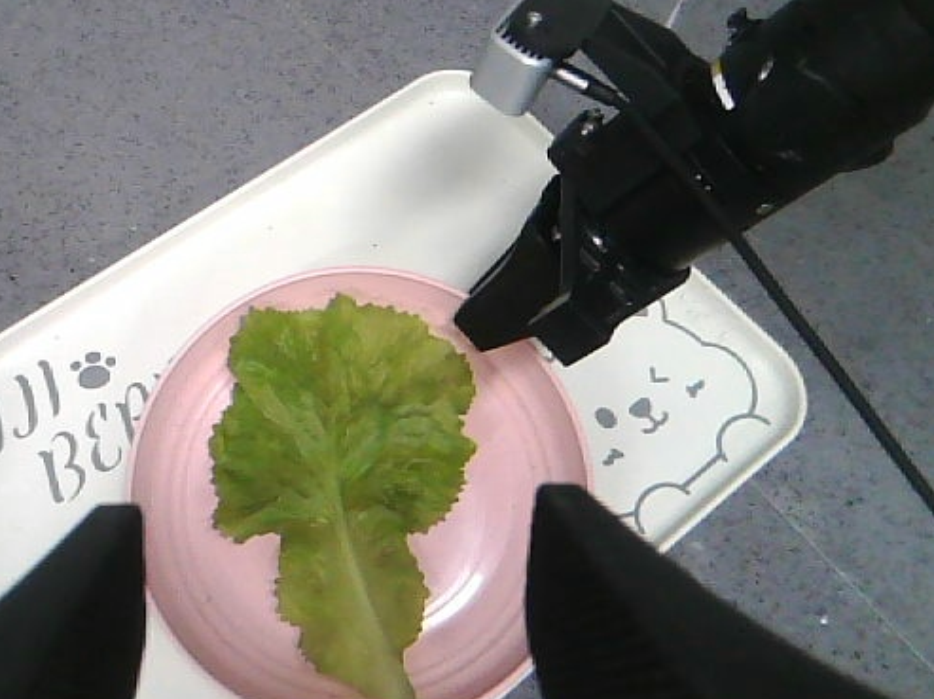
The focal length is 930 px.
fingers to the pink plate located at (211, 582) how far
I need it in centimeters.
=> 30.7 cm.
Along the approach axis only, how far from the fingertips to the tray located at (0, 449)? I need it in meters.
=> 0.280 m.
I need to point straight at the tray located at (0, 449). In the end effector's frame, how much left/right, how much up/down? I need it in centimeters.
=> Left 14.8 cm; down 14.3 cm.
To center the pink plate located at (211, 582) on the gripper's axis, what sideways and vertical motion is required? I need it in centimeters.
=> Left 4.9 cm; down 18.7 cm.
